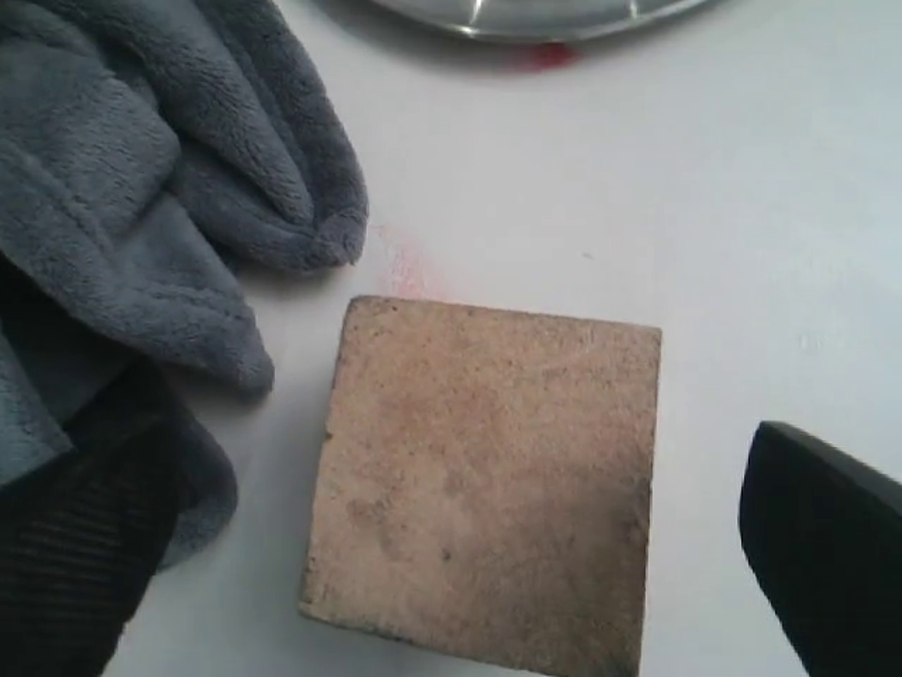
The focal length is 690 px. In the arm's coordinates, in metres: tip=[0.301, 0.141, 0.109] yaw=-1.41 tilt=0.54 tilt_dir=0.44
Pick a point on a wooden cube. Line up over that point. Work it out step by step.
Wooden cube: at (486, 481)
Spot straight below the gripper: (478, 486)
Gap right in the image ≈ 0.001 m
Gap up in the image ≈ 0.001 m
Image right, in the arm's axes = (cos(yaw), sin(yaw)) = (cos(-1.41), sin(-1.41)) = (0.160, -0.987)
Image up, in the arm's axes = (-sin(yaw), cos(yaw)) = (0.987, 0.160)
Move = gap right × image right + gap up × image up = 0.001 × (0.160, -0.987) + 0.001 × (0.987, 0.160) = (0.001, -0.001) m
New position = tip + move = (0.301, 0.141) + (0.001, -0.001) = (0.302, 0.140) m
Length of the move = √(0.001² + (-0.001)²) = 0.001 m
Lined up before moving (within 0.02 m)? 0.001 < 0.02, so yes
